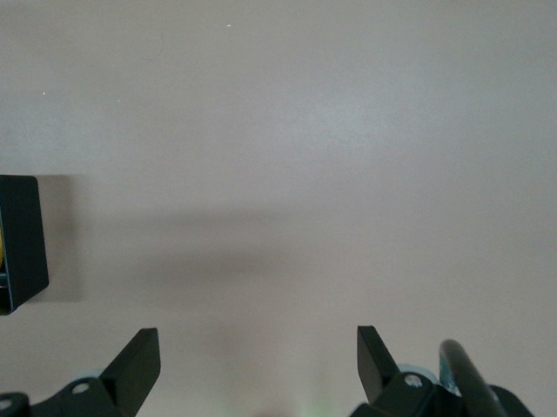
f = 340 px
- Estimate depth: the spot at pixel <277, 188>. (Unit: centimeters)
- 63.5 cm.
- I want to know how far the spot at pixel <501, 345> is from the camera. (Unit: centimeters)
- 66.8 cm.
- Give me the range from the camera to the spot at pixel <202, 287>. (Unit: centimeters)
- 66.9 cm.
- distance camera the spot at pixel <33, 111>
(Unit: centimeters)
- 62.7 cm.
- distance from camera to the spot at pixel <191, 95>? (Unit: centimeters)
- 61.5 cm.
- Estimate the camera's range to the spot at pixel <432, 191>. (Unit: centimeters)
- 62.7 cm.
